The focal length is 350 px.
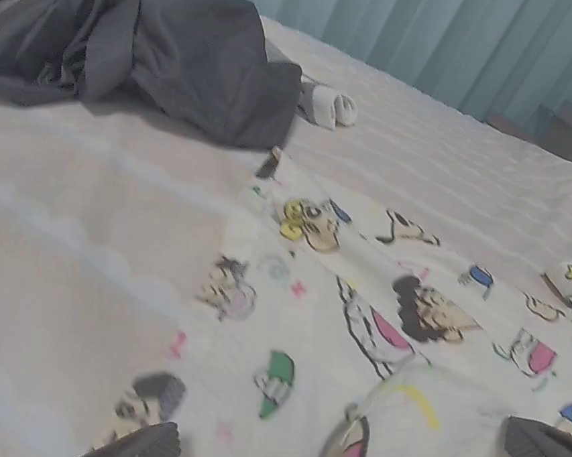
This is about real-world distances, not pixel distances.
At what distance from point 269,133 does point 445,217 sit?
0.622 feet

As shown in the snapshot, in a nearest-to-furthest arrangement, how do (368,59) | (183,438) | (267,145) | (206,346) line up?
(183,438) → (206,346) → (267,145) → (368,59)

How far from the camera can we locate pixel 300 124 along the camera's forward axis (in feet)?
1.253

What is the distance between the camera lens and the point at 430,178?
15.65 inches

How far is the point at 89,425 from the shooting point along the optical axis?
104 mm

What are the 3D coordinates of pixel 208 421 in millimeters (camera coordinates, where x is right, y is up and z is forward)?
(-30, -70, 117)

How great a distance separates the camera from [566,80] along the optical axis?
1127 mm

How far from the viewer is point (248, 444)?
0.114 m

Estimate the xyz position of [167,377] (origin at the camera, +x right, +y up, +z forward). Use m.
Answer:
(-0.044, -0.053, 0.117)

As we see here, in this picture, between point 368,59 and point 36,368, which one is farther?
point 368,59

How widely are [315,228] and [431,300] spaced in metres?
0.082

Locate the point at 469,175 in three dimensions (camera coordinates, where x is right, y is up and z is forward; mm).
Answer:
(271, 83, 473)

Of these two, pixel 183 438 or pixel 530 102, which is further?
pixel 530 102

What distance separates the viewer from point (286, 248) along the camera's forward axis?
0.195 metres

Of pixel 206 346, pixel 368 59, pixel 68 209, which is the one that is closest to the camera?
pixel 206 346

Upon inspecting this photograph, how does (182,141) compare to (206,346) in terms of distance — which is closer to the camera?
(206,346)

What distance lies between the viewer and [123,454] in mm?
70

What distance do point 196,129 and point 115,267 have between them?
0.531 ft

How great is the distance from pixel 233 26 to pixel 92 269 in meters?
0.236

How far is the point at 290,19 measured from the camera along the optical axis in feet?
3.925

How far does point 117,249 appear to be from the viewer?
16.9 centimetres

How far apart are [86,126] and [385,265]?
237mm

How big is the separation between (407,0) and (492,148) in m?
0.743
